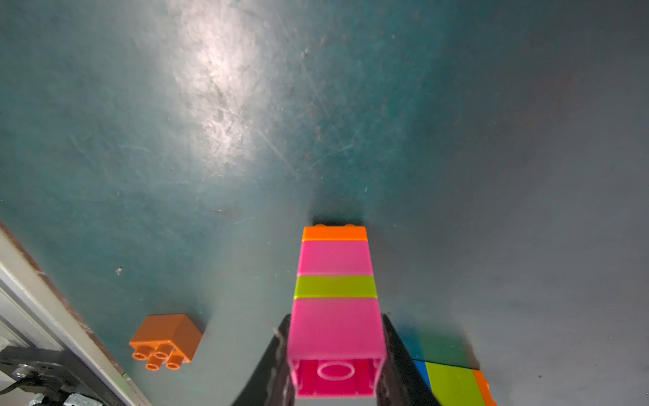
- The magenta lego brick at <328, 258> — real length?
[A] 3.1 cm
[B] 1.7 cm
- A
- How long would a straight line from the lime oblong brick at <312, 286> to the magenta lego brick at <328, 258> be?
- 1.5 cm.
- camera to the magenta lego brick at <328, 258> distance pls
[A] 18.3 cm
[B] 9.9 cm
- B
